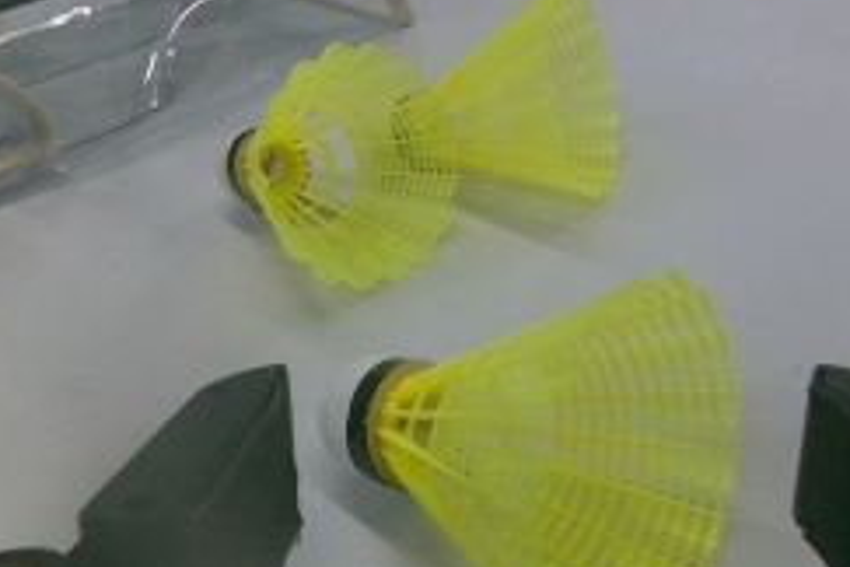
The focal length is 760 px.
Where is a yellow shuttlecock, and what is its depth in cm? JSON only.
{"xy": [348, 180], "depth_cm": 24.4}
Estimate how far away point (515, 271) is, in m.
0.22
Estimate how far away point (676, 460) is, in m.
0.15
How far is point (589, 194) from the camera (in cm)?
23.4
